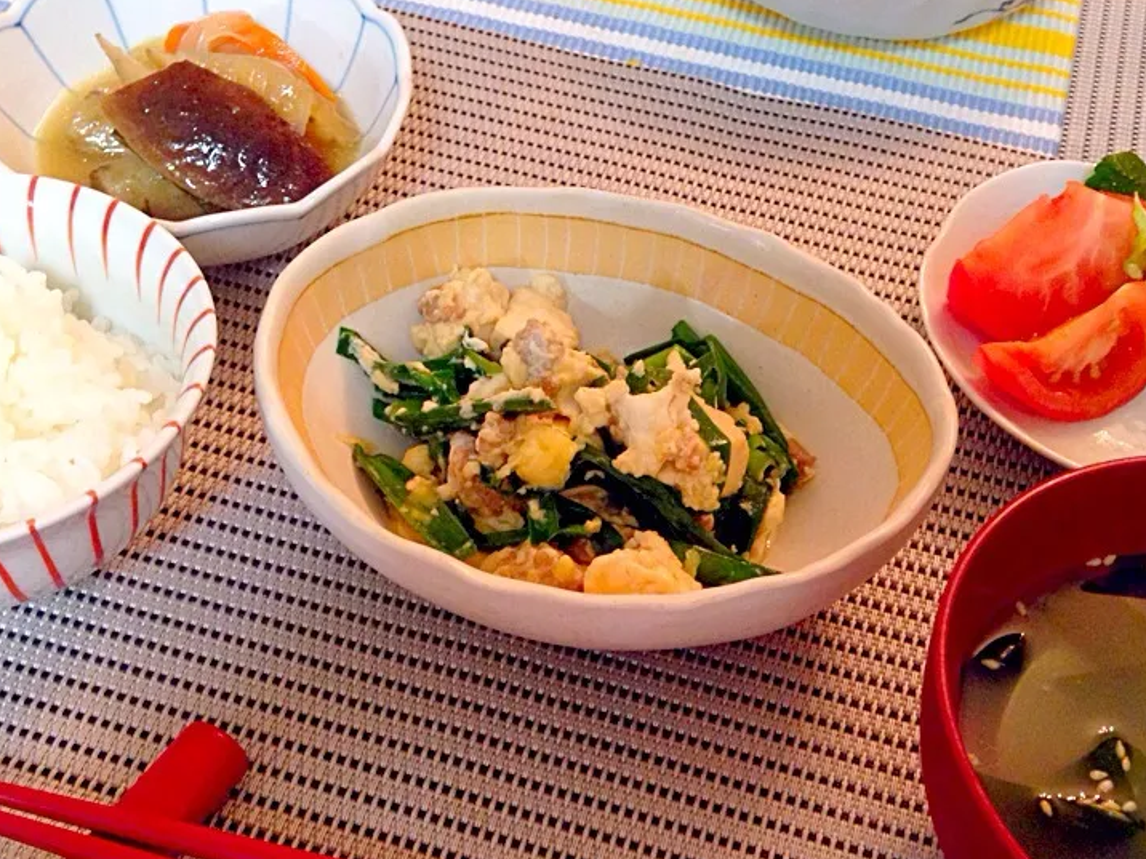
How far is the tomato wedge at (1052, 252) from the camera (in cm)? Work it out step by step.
Opposite edges: (952, 317), (1132, 204)
Physical size: about 6.6 cm
Size in pixels = sqrt((1132 - 952)^2 + (317 - 204)^2) = 213 px
Focal length: about 1520 px
Distance from the camera = focal length * physical size / size in pixels = 1520 * 6.6 / 213 = 47.1 cm
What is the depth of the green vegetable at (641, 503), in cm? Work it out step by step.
Opposite edges: (574, 472), (718, 542)
Physical size: about 4.3 cm
Size in pixels = sqrt((718 - 574)^2 + (542 - 472)^2) = 160 px
Distance from the camera = focal length * physical size / size in pixels = 1520 * 4.3 / 160 = 40.9 cm
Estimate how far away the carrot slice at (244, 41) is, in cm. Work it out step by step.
Opposite edges: (163, 42), (332, 90)
Physical size: about 6.1 cm
Size in pixels = sqrt((332 - 163)^2 + (90 - 42)^2) = 176 px
Distance from the camera = focal length * physical size / size in pixels = 1520 * 6.1 / 176 = 52.7 cm
